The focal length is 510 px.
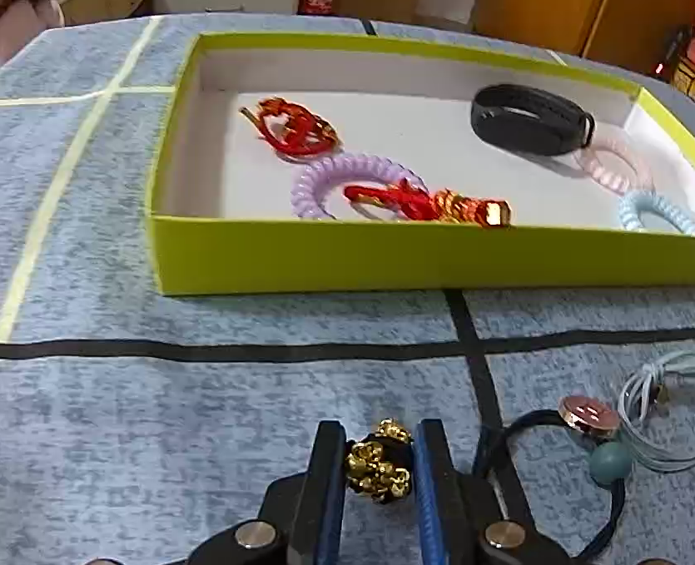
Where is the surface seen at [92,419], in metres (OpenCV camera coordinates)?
(-0.072, 0.038, 0.128)

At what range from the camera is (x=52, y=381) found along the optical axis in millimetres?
132

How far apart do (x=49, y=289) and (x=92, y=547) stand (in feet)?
0.292

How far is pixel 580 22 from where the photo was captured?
93.0 centimetres

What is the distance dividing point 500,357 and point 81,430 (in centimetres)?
13.0

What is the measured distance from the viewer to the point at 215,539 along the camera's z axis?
0.076 metres

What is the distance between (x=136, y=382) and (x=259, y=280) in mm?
49

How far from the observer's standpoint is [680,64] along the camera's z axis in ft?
2.924

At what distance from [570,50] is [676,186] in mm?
911

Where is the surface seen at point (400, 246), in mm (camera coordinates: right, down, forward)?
(16, -11, 156)

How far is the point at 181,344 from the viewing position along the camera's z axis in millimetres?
149

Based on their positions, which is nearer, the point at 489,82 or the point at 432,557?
the point at 432,557

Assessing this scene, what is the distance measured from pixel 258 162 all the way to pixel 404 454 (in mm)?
142

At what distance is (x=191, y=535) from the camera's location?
0.111 m

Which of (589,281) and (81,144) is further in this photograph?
(81,144)

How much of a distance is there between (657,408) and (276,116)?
0.196 m

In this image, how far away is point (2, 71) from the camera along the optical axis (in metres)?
0.257

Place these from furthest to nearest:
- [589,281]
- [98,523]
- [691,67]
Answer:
[691,67], [589,281], [98,523]

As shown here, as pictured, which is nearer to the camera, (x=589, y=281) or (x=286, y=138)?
(x=589, y=281)

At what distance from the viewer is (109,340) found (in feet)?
0.475

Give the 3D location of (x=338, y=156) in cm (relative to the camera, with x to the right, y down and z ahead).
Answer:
(-0.4, -5.6, 22.3)

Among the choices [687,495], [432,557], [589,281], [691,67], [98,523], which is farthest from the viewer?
[691,67]

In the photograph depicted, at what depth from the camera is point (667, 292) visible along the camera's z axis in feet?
0.640
